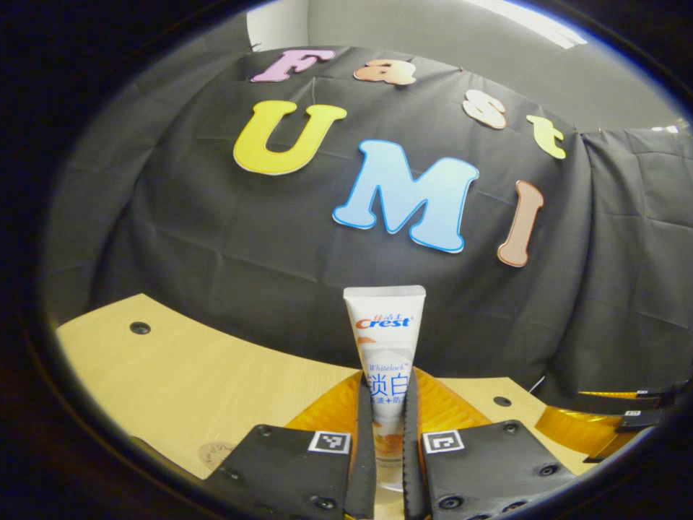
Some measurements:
<question>Measure the surface at column 219, row 129 to the surface at column 229, row 223, straight line. Report lengths in inches.</question>
<answer>approx 18.3 inches</answer>
<question>How far is the surface at column 425, row 366 located from the surface at column 343, row 98? Report lengths in inches.</question>
<answer>The distance is about 45.5 inches.</answer>
<question>Depth estimate for the surface at column 371, row 388, please. Report lengths in inches.</question>
<answer>Looks like 3.8 inches.</answer>
<question>Who's farther from the camera here, the surface at column 229, row 223 or the white toothpaste tube @ column 385, row 339?</question>
<answer>The surface at column 229, row 223 is the more distant one.</answer>
<question>i need the depth for the surface at column 219, row 129
Report lengths in inches.</question>
<answer>Depth: 26.6 inches.</answer>
<question>the depth at the surface at column 440, row 292? Report lengths in inches.</question>
<answer>It's roughly 26.6 inches from the lens.</answer>
<question>Tell me how far into the scene the surface at column 361, row 248 sits, measured from the camera. Report lengths in inches.</question>
<answer>About 27.3 inches.</answer>
